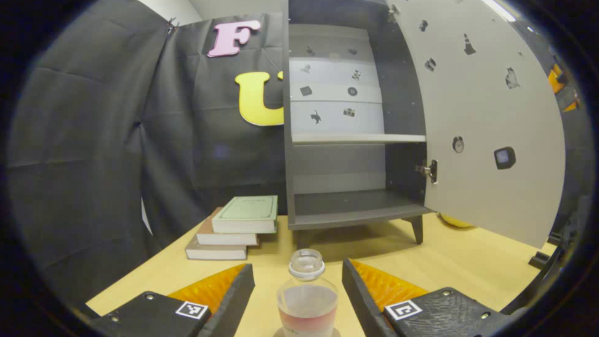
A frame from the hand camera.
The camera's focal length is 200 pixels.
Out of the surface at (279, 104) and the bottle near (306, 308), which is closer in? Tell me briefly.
The bottle near (306, 308) is closer.
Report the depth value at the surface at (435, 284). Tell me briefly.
That's 275 mm.
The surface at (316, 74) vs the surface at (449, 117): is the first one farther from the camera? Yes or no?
Yes
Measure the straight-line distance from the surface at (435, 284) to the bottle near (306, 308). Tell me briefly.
That's roughly 346 mm.
